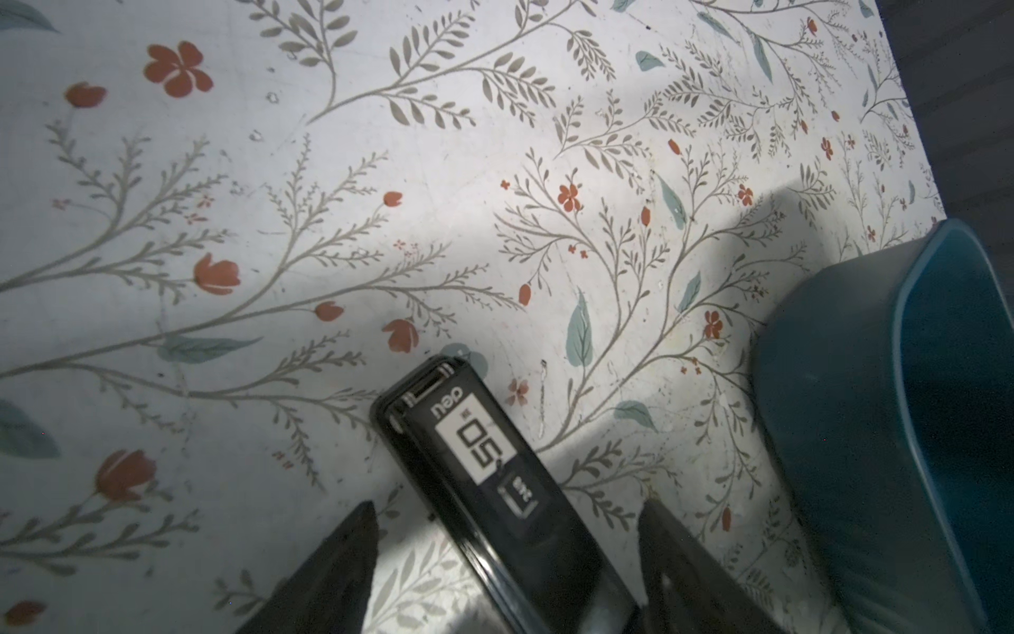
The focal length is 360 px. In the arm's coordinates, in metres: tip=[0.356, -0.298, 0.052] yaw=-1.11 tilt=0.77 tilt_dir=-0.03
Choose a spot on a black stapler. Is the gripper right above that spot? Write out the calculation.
Black stapler: pixel (477, 444)
Spot straight below the gripper: (496, 516)
Gap right in the picture ≈ -0.005 m
Gap up in the picture ≈ 0.018 m
Picture right, in the arm's axes = (cos(yaw), sin(yaw)) = (cos(-1.11), sin(-1.11)) = (0.445, -0.896)
Picture up, in the arm's axes = (-sin(yaw), cos(yaw)) = (0.896, 0.445)
Move = gap right × picture right + gap up × picture up = -0.005 × (0.445, -0.896) + 0.018 × (0.896, 0.445) = (0.014, 0.012) m
Target = tip + move = (0.356, -0.298) + (0.014, 0.012) = (0.370, -0.286) m
Length of the move = √(0.014² + 0.012²) = 0.018 m
Lined up (within 0.02 m)? 0.018 < 0.02, so yes
